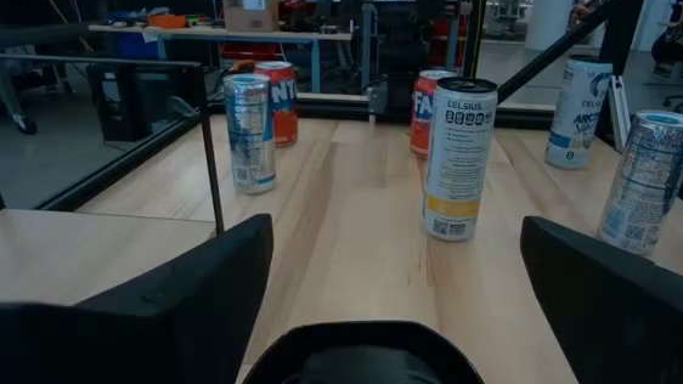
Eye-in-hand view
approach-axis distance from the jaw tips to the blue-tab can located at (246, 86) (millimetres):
346
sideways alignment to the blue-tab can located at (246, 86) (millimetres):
left: 152
